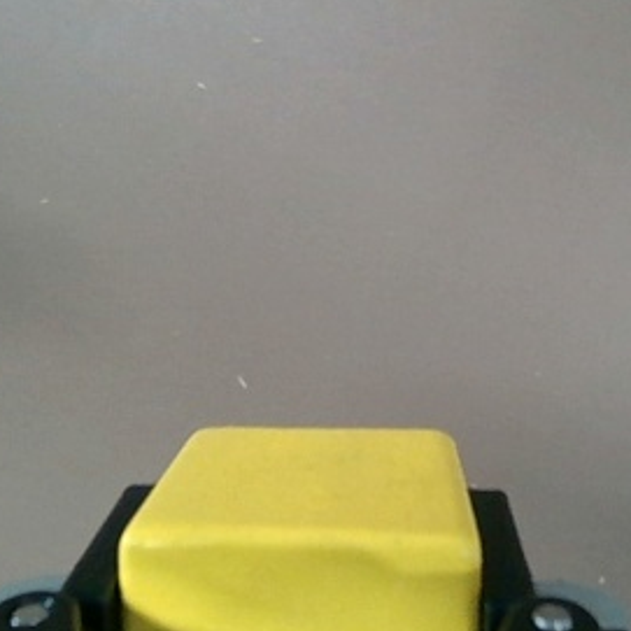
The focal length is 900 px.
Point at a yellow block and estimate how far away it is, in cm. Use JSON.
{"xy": [299, 562], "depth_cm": 12.5}
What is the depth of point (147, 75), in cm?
43.2
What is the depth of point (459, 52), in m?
0.424
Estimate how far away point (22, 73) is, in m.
0.434
